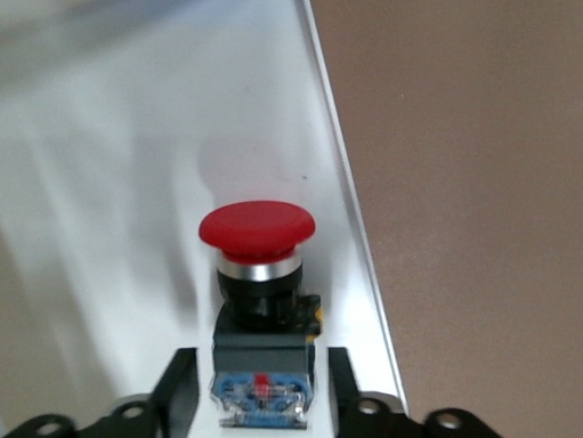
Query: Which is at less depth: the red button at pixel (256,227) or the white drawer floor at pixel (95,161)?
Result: red button
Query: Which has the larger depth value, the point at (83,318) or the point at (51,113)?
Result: point at (83,318)
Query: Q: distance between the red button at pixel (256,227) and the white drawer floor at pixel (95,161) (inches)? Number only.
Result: 2.7
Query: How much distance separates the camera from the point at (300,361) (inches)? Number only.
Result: 5.8
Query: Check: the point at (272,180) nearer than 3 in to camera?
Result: No
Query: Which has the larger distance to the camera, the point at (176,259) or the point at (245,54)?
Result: point at (176,259)
